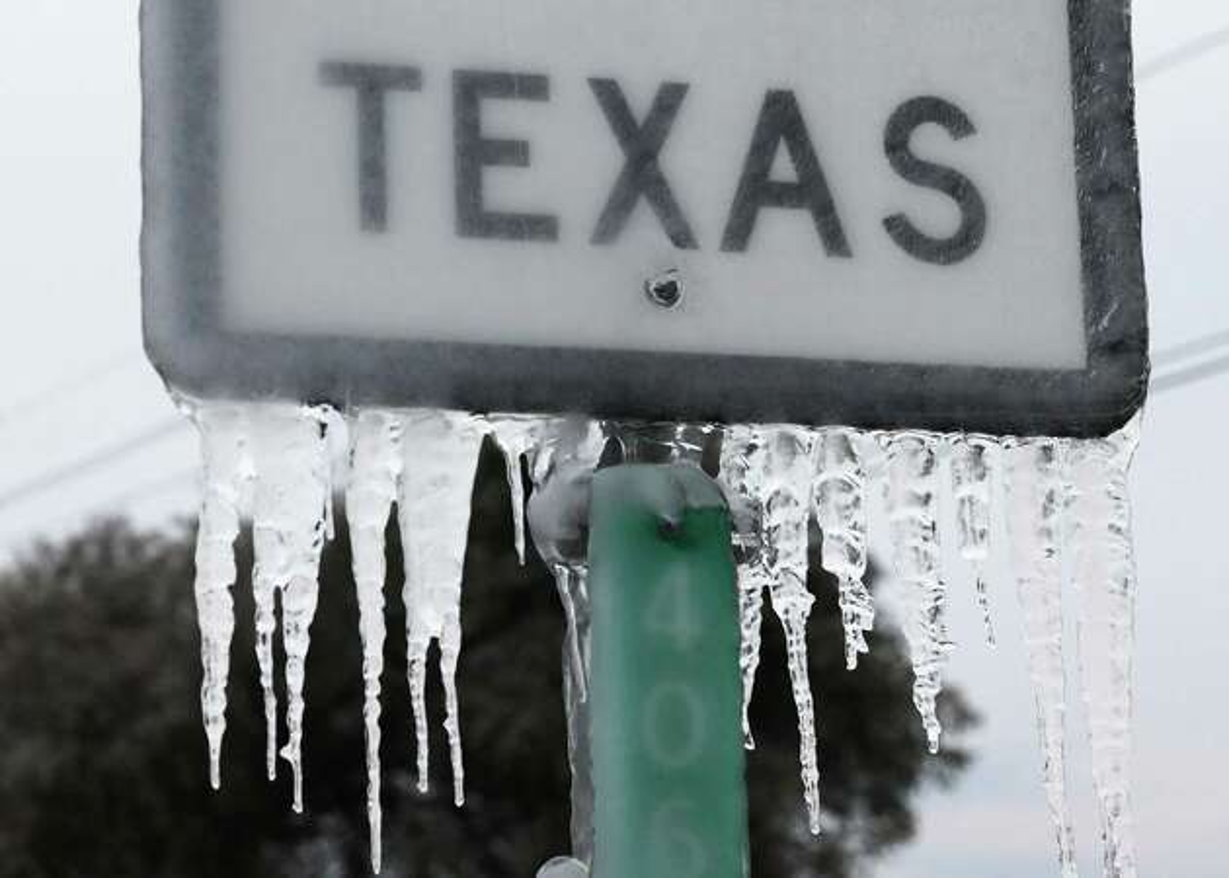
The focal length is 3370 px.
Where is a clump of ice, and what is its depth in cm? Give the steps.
Position in the image: (373, 572)
Endpoints: (373, 412), (373, 869)
Span in the image = 869 - 412 = 457 px
True span ≈ 28.0 cm
Distance from the camera = focal length × true span / span in the image = 3370 × 28.0 / 457 = 206.5 cm
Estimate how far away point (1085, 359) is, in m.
1.923
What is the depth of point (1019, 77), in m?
1.967
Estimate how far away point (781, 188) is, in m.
1.906
